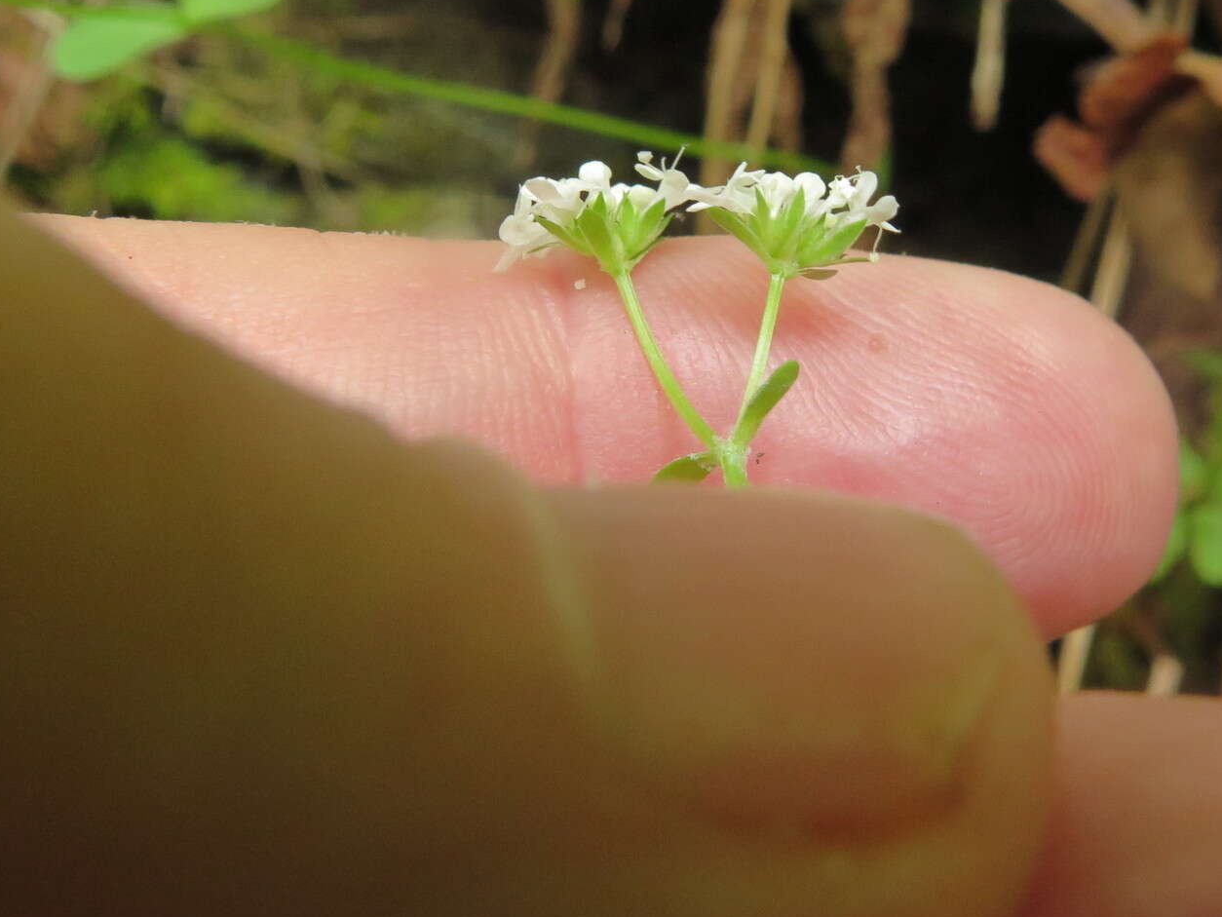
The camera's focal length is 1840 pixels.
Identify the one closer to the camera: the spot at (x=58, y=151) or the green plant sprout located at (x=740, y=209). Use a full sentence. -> Comparing the spot at (x=58, y=151) and the green plant sprout located at (x=740, y=209), the smaller distance from the camera belongs to the green plant sprout located at (x=740, y=209).
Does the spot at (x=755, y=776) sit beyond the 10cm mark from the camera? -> No
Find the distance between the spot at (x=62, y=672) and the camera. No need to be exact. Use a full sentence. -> The spot at (x=62, y=672) is at a depth of 5cm.
